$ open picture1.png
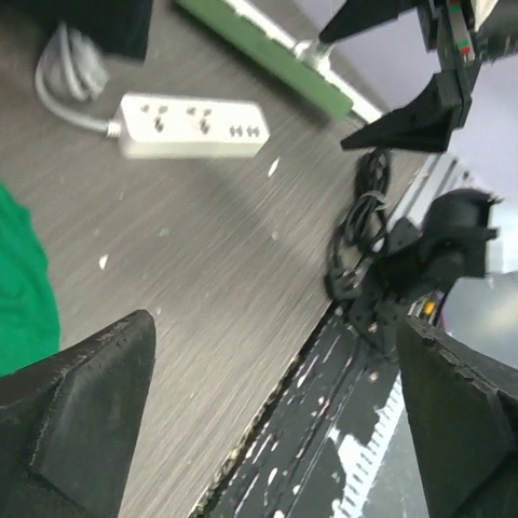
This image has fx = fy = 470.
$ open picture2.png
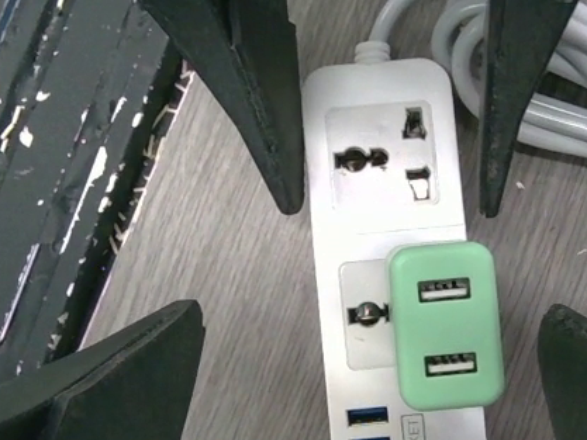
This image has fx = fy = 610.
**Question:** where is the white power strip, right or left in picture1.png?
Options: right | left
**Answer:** left

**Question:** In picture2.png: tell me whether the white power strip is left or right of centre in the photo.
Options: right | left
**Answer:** right

